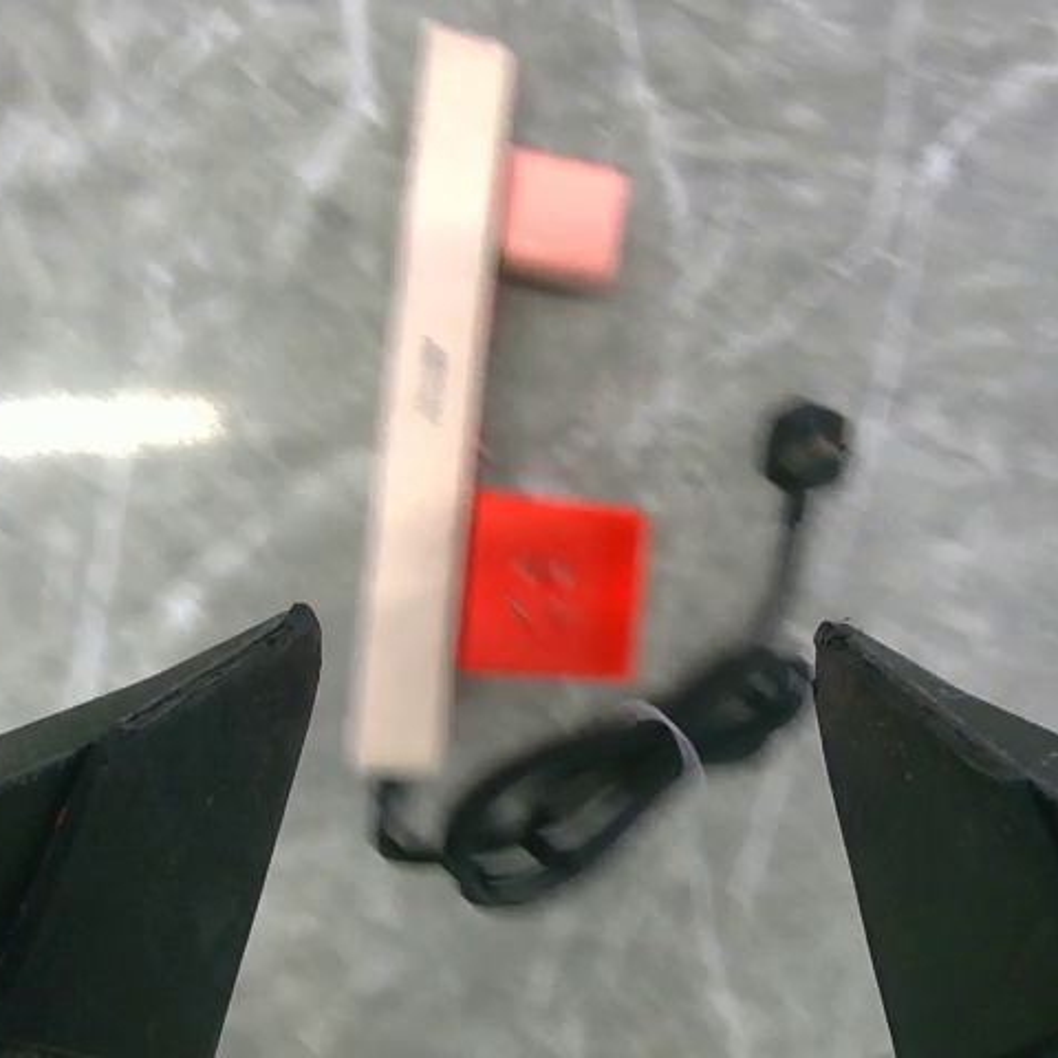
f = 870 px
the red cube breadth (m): 0.06
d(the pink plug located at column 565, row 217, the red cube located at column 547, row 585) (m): 0.13
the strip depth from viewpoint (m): 0.28
